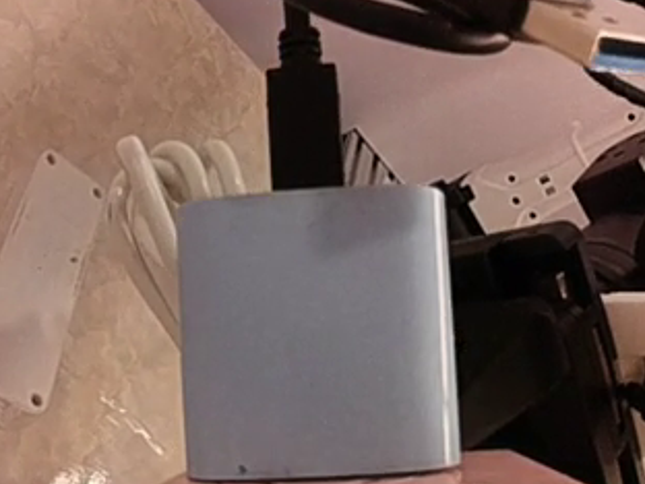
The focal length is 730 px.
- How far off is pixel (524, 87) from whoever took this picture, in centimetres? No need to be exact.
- ~80 cm.
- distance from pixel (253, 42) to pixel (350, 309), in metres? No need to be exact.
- ~0.70 m.
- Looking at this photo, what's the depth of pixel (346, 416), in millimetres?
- ~89 mm.
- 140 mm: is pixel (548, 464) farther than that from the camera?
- Yes.
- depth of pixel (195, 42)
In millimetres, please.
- ~658 mm.
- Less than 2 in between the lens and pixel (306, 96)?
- No.
